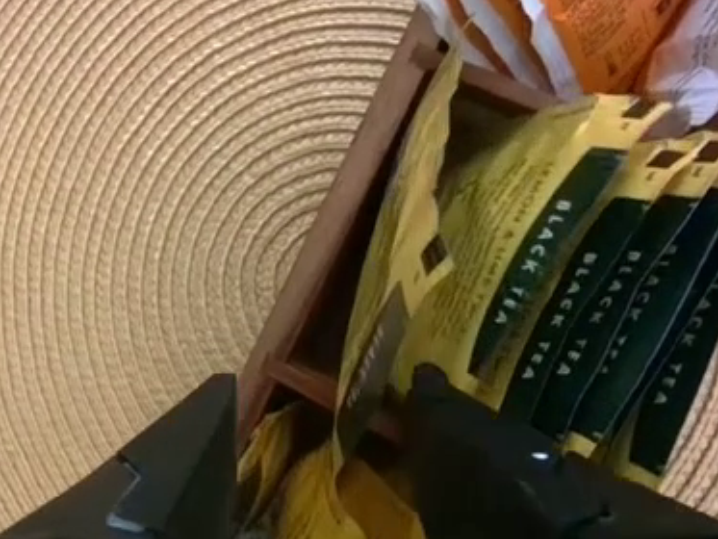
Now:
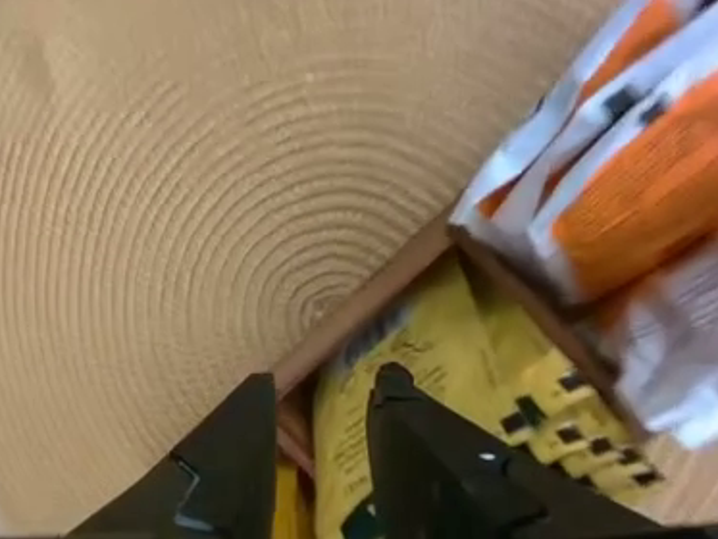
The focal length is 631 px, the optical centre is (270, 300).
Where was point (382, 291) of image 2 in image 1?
[369, 158]
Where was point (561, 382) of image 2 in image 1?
[625, 115]
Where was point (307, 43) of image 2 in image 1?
[204, 11]
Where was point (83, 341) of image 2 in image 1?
[55, 424]
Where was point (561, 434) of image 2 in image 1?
[658, 166]
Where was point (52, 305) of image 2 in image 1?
[9, 394]
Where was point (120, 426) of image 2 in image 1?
hidden
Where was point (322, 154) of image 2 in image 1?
[257, 111]
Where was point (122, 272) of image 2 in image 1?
[79, 324]
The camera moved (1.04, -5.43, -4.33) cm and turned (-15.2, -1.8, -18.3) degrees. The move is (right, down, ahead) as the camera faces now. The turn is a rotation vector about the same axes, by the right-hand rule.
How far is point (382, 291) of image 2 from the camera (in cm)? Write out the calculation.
In image 1: (369, 158)
Lens distortion: small
With the camera's turn undone = (369, 158) rotated by (15.2, 1.8, 18.3) degrees = (472, 15)
Disparity in y = 15 − 291 = -276 px
Pixels from centre = 15 − 300 = -285 px
Depth = (focal length × move down − pixels from centre × move ahead) ÷ disparity = (631 × (-5.43) − (-285) × (-4.33)) ÷ (-276) = (-3426.33 − 1234.05) ÷ (-276) = -4660.38 ÷ (-276) = 16.9 cm
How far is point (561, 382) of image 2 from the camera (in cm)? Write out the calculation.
In image 1: (625, 115)
Lens distortion: small
With the camera's turn undone = (625, 115) rotated by (15.2, 1.8, 18.3) degrees = (761, 57)
Disparity in y = 57 − 382 = -325 px
Pixels from centre = 57 − 300 = -243 px
Depth = (focal length × move down − pixels from centre × move ahead) ÷ disparity = (631 × (-5.43) − (-243) × (-4.33)) ÷ (-325) = (-3426.33 − 1052.19) ÷ (-325) = -4478.52 ÷ (-325) = 13.8 cm
